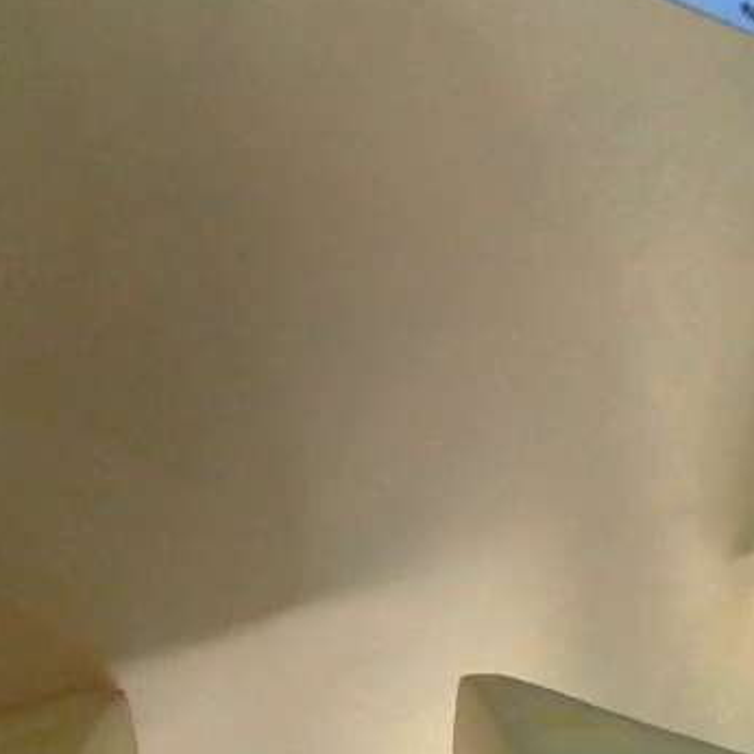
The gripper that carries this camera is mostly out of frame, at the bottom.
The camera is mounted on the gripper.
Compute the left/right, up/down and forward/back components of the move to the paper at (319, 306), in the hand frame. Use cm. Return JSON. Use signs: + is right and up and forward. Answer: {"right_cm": 0.3, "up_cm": 4.1, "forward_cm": 2.0}
